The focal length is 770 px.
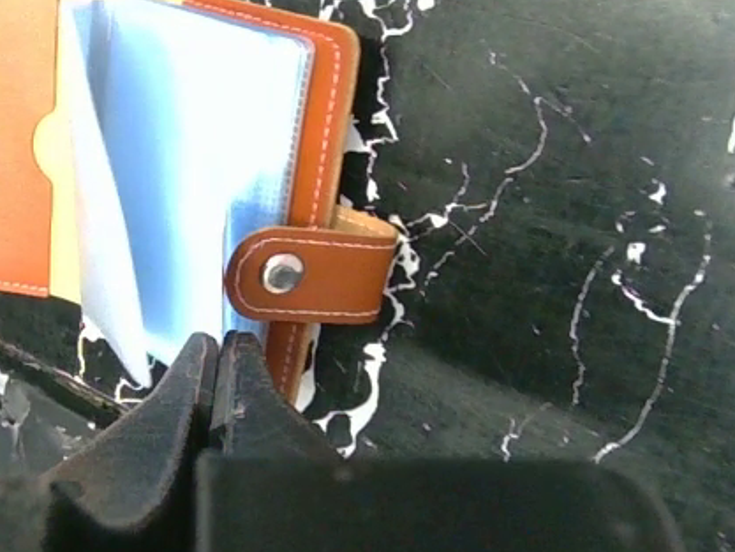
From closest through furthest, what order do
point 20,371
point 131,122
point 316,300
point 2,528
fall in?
point 2,528 → point 316,300 → point 131,122 → point 20,371

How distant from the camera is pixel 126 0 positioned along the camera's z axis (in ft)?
0.591

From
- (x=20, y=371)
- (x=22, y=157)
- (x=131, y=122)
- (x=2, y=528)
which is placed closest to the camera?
(x=2, y=528)

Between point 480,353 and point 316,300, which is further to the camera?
point 480,353

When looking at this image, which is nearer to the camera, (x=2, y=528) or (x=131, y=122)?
(x=2, y=528)

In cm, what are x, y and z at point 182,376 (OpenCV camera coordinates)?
(-2.8, 1.5, 11.3)

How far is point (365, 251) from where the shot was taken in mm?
166

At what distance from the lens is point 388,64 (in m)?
0.184

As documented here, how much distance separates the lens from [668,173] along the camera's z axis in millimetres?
170

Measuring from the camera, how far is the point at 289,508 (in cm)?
3.3

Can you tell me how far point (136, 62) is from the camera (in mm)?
181

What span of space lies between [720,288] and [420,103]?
0.076m

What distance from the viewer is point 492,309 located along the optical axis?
19.2 centimetres

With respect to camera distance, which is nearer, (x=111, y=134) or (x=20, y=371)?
(x=111, y=134)

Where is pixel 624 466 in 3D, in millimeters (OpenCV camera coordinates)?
(60, 45, 192)

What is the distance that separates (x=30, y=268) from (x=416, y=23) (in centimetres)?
14.1

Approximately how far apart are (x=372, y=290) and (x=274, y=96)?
4.7cm

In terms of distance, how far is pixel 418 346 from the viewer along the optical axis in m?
0.203

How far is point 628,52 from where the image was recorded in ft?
0.543

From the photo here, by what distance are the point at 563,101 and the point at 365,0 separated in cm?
5.1

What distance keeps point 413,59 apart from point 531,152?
35 mm

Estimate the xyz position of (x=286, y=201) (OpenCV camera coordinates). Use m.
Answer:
(-0.018, -0.016, 0.168)
